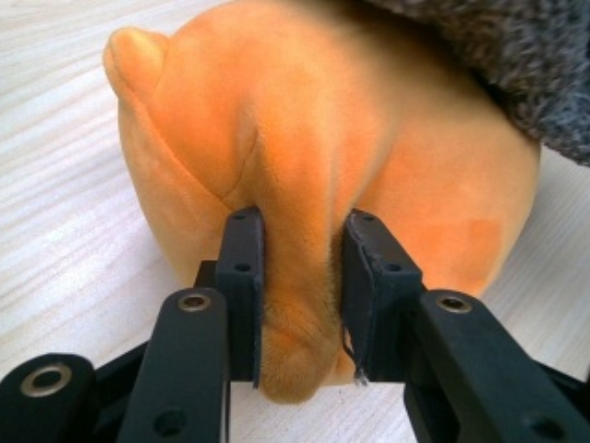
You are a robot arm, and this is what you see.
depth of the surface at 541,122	4.6 in
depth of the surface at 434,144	4.3 in
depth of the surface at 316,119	3.7 in
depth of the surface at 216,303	2.7 in
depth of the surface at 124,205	6.9 in
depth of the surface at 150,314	6.1 in
